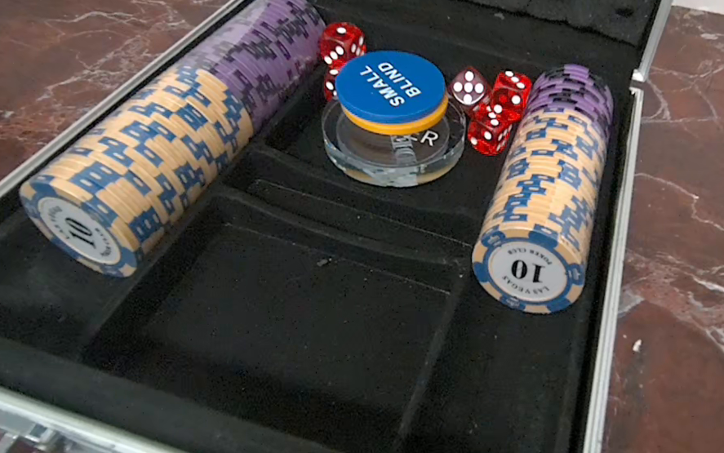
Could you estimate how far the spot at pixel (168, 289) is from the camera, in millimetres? Estimated at 214 mm.
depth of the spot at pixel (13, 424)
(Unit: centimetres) Roughly 16.4 cm from the viewpoint.
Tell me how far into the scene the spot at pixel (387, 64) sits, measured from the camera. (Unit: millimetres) That's 260 mm.
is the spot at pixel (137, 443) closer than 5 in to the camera No
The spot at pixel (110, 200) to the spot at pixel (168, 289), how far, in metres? Estimated: 0.034 m.
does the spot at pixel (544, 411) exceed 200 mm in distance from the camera No
